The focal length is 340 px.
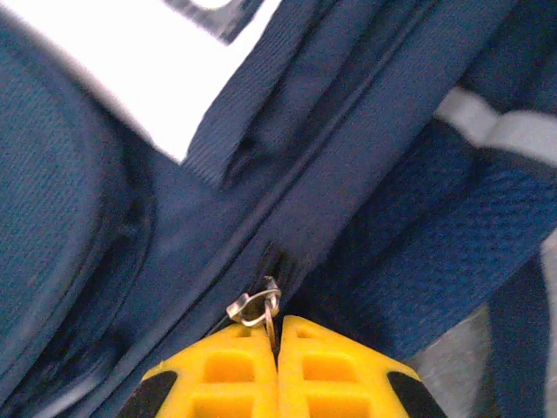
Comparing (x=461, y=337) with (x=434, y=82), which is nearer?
(x=434, y=82)

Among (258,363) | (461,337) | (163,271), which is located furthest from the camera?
(461,337)

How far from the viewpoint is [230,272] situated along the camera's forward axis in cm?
9.5

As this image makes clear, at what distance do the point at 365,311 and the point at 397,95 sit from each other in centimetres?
5.6

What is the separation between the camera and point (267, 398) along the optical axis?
2.20 inches

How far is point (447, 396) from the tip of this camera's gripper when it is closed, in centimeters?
8.3

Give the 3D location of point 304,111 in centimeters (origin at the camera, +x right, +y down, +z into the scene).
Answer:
(0.6, -2.4, 8.8)

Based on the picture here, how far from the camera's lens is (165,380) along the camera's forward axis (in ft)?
0.20

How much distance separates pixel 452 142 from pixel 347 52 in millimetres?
39

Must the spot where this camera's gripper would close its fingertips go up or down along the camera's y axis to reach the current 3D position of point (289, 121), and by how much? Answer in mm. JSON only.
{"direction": "up", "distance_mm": 57}

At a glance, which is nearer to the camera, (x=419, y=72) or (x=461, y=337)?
(x=419, y=72)

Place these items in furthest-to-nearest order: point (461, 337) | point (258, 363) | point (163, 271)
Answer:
point (461, 337) > point (163, 271) > point (258, 363)

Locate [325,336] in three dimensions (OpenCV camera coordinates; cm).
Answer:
(1.0, 3.0, 7.8)

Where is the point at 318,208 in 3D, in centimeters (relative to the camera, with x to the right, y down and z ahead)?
(0.9, 0.1, 8.8)

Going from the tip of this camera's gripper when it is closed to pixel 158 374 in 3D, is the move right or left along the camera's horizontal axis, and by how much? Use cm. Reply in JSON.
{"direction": "left", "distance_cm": 2.3}

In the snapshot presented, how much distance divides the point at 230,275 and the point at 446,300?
56 mm

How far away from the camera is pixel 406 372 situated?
0.209 feet

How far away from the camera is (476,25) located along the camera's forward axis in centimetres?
8.3

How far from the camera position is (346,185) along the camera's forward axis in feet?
0.29

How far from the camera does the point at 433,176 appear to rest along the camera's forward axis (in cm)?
9.5

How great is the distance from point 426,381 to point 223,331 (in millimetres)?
97

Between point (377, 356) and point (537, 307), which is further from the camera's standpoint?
point (537, 307)

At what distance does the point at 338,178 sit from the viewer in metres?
0.09

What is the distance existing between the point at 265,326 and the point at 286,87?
0.06m

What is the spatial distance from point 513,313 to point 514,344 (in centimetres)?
1.0

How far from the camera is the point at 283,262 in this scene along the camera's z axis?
8.9cm

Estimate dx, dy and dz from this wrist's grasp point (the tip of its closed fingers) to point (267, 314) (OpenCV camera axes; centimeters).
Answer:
(-0.4, -0.9, -1.1)
